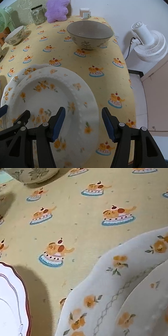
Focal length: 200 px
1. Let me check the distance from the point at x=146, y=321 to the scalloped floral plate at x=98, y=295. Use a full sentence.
As the crow flies, the point at x=146, y=321 to the scalloped floral plate at x=98, y=295 is 1.5 in.
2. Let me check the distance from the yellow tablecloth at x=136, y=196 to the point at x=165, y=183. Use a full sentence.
As the crow flies, the yellow tablecloth at x=136, y=196 to the point at x=165, y=183 is 1.8 in.
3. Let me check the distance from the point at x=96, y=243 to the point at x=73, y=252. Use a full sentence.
As the crow flies, the point at x=96, y=243 to the point at x=73, y=252 is 1.1 in.
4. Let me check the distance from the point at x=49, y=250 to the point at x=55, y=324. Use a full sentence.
As the crow flies, the point at x=49, y=250 to the point at x=55, y=324 is 3.6 in.
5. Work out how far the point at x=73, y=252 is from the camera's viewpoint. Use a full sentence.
The distance from the camera to the point at x=73, y=252 is 8.5 in.
